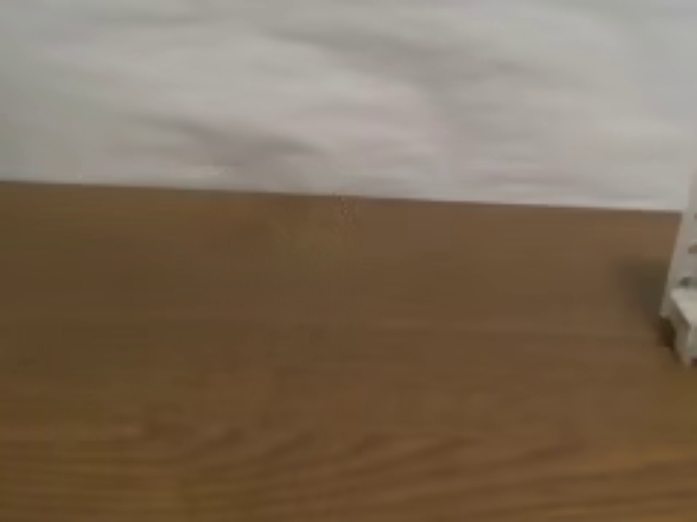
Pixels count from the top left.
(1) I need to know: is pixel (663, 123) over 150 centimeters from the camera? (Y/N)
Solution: N
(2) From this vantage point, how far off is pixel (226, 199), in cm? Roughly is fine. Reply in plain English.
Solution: The z-distance from the camera to pixel (226, 199) is 62 centimeters.
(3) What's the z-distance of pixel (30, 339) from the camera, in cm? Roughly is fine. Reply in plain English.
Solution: The distance between the lens and pixel (30, 339) is 46 centimeters.
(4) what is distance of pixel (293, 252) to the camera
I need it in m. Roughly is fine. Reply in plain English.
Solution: The depth of pixel (293, 252) is 0.56 meters.
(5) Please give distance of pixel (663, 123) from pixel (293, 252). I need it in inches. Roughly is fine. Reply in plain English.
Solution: Pixel (293, 252) lies at a distance from pixel (663, 123) of about 10 inches.
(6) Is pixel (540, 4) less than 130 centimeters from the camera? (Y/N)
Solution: Y
